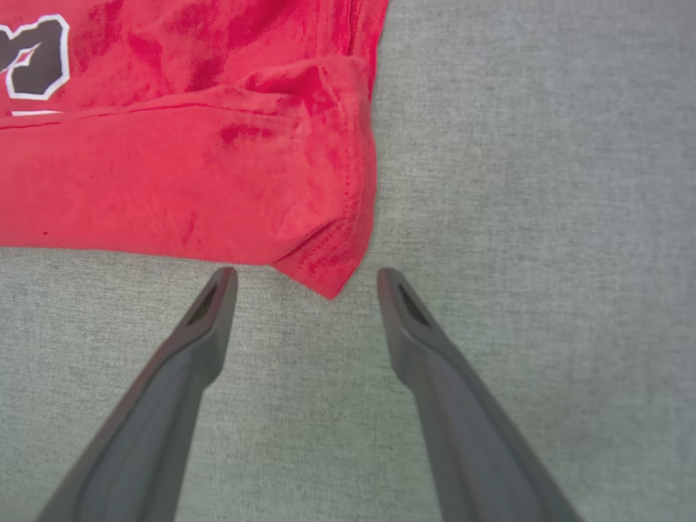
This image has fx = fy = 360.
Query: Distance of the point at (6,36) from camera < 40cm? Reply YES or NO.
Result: YES
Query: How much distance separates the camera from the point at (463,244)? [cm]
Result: 14.8cm.
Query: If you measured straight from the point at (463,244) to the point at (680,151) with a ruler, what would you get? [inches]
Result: Close to 3.8in.
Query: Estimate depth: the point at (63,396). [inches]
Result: It's about 5.7in away.
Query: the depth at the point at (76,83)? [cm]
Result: About 14.6cm from the camera.
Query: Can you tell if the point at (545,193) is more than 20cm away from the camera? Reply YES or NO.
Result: NO
